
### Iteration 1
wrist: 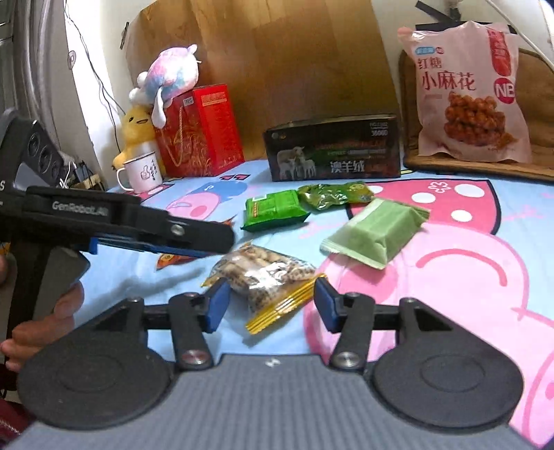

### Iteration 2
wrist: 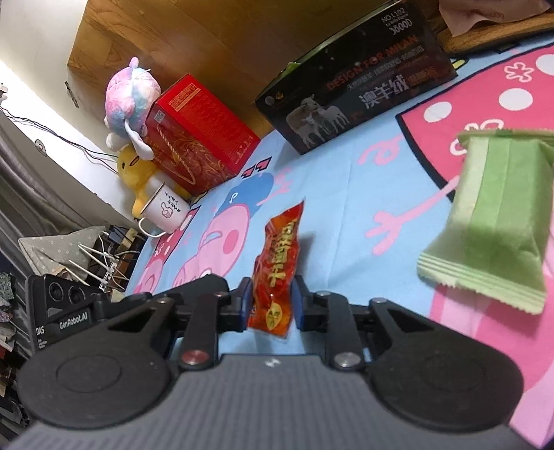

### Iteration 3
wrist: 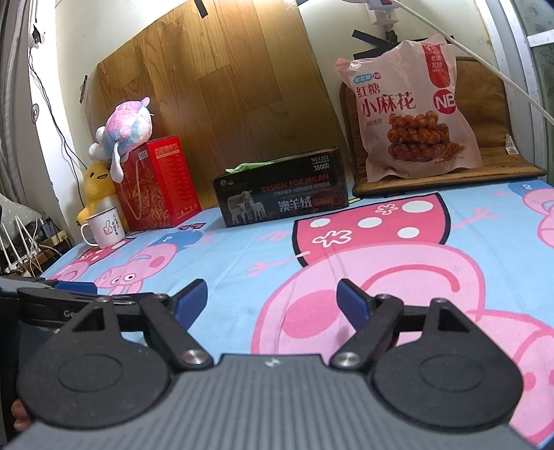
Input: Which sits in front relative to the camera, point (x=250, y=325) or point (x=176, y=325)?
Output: point (x=176, y=325)
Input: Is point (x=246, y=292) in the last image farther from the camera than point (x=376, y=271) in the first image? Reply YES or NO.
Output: YES
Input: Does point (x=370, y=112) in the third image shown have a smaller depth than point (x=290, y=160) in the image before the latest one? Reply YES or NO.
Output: NO
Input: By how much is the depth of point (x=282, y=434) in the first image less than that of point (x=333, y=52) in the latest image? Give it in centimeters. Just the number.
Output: 38.1
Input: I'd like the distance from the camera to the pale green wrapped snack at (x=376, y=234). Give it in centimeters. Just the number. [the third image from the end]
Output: 18.4
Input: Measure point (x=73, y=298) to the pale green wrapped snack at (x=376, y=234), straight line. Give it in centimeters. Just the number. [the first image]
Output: 22.1
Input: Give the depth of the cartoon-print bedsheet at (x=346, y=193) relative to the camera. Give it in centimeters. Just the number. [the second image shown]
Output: 18.5
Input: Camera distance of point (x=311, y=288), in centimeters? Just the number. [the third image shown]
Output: 20.1
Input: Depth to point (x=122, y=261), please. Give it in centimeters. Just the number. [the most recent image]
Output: 40.7
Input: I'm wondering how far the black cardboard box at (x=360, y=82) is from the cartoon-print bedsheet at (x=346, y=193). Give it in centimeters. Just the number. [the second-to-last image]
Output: 10.9
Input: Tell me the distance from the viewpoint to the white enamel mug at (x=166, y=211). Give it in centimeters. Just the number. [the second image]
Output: 50.7
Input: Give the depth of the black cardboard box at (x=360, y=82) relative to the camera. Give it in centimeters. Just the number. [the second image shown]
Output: 20.0
